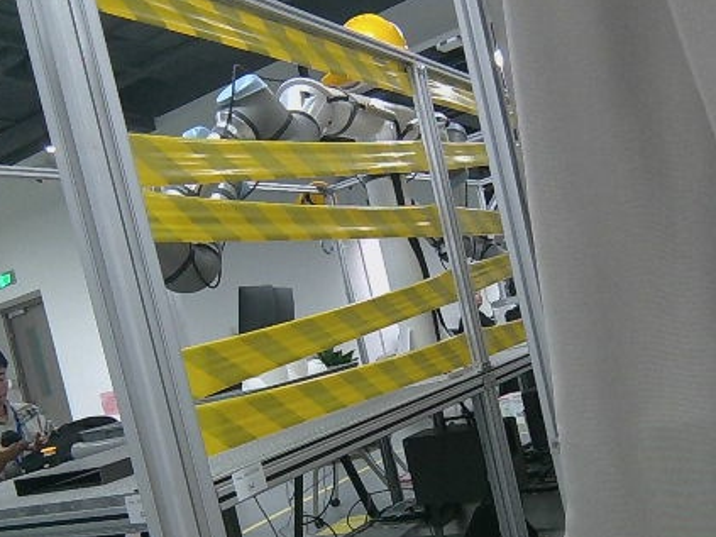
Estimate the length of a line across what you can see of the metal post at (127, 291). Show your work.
Actual size: about 3.9 cm
Edges: (93, 300), (162, 283)
Apparent size = sqrt((162 - 93)^2 + (300 - 283)^2) = 71 px
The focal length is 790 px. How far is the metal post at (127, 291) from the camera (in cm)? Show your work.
Distance from the camera = focal length * actual size / apparent size = 790 * 3.9 / 71 = 43.4 cm
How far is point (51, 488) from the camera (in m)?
1.724
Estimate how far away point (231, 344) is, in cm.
148.0
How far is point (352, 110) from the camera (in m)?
2.128
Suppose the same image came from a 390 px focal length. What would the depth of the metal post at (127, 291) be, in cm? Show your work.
Distance from the camera = focal length * actual size / apparent size = 390 * 3.9 / 71 = 21.4 cm
